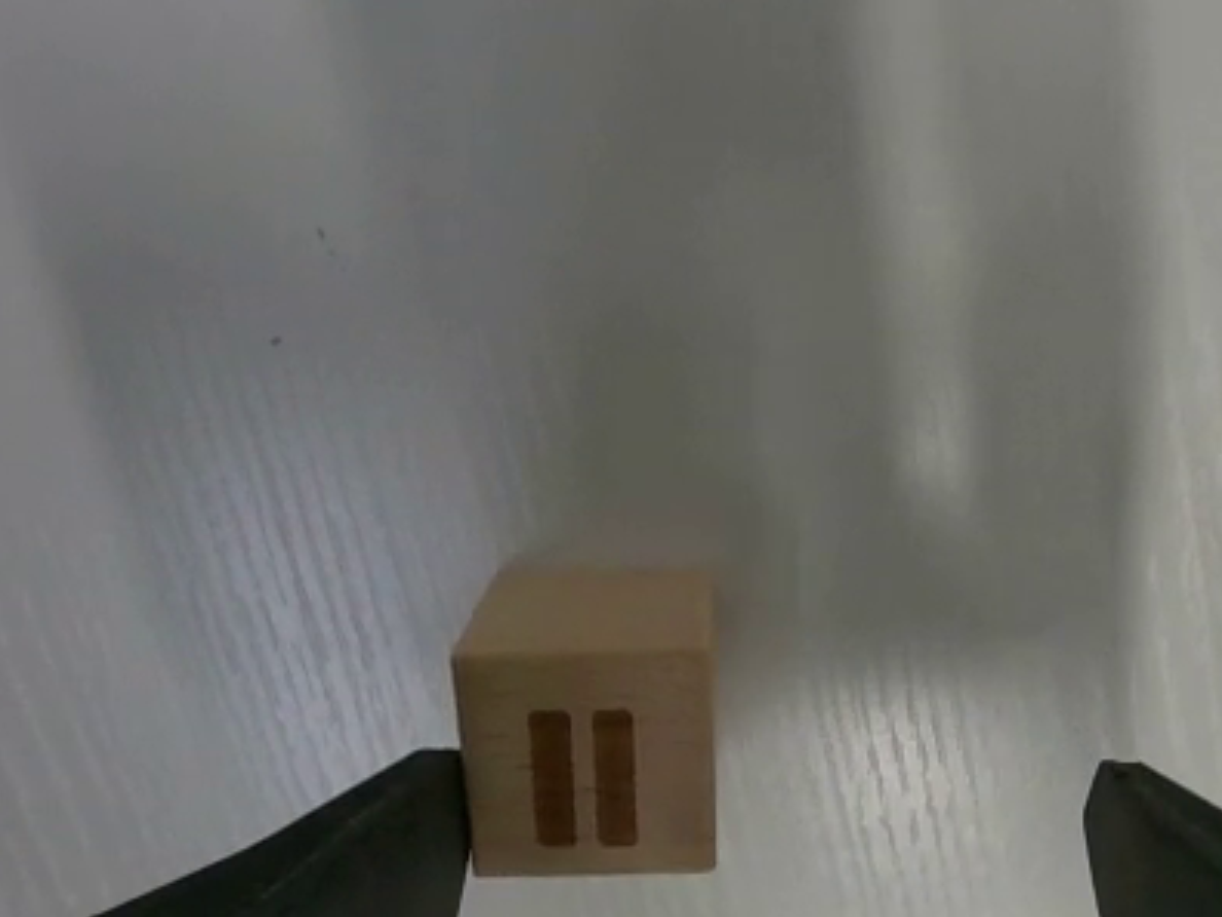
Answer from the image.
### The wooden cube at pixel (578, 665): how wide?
I'd say 2.9 cm.

